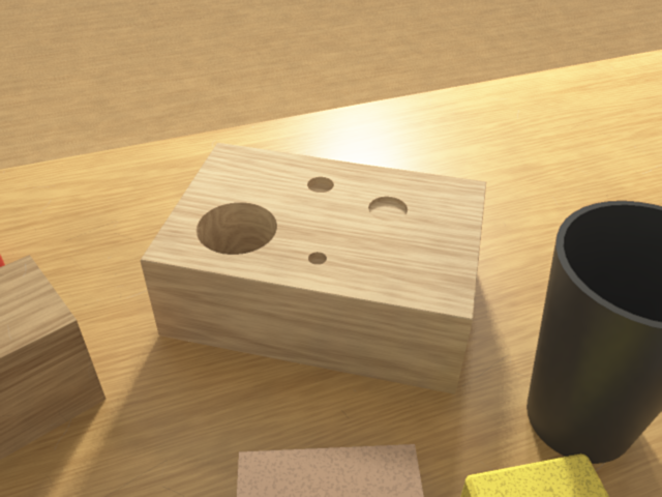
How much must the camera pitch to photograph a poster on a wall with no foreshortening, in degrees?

42 deg.

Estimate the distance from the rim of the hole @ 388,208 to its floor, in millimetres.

3 mm.

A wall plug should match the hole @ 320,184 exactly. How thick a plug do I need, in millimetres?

16 mm.

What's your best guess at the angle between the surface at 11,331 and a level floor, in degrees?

0 deg.

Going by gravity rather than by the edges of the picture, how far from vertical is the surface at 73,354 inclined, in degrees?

0 deg.

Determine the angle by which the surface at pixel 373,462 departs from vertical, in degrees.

90 deg.

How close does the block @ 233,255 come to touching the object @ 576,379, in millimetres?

31 mm.

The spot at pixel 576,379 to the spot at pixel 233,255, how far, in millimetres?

174 mm.

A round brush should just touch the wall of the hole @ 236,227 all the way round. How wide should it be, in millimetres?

44 mm.

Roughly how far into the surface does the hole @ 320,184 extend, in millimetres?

5 mm.

